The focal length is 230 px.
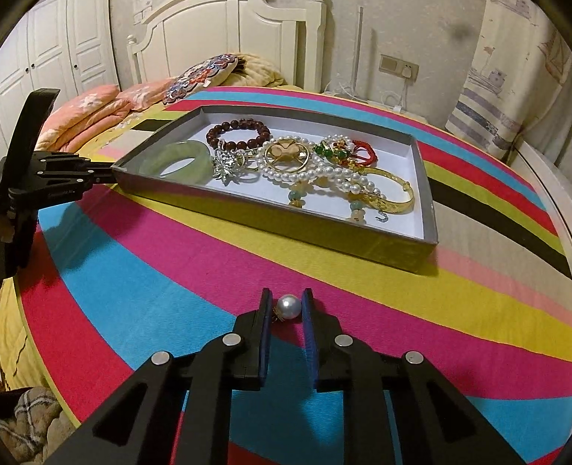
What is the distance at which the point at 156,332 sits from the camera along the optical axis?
11.4 centimetres

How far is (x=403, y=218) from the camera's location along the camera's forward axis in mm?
172

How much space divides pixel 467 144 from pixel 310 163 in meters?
0.369

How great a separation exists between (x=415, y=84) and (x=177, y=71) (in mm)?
1449

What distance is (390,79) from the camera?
794mm

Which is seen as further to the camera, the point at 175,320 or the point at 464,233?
the point at 464,233

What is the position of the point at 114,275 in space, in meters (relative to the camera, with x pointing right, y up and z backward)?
(-0.131, -0.032, -0.138)

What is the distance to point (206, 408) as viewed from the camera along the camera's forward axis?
0.145ft

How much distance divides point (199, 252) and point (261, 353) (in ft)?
0.331

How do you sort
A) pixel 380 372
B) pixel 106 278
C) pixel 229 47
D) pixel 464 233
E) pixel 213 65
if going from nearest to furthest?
pixel 380 372 → pixel 106 278 → pixel 464 233 → pixel 213 65 → pixel 229 47

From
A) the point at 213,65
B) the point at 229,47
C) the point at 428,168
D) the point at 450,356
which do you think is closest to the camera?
the point at 450,356

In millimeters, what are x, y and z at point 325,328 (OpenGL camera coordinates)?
(16, -39, -87)

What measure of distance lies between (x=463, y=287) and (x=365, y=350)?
0.407ft

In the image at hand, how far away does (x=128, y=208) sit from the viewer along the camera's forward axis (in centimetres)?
18.8

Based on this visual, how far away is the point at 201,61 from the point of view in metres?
1.052

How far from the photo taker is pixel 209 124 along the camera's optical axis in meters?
0.296

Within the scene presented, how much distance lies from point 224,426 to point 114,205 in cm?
23.5

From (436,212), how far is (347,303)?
0.136 m

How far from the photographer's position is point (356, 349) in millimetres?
70

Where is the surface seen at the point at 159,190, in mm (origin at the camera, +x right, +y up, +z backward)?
(-110, 37, -177)

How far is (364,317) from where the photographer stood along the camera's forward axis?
0.123 metres

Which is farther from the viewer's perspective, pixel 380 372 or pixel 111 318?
pixel 111 318
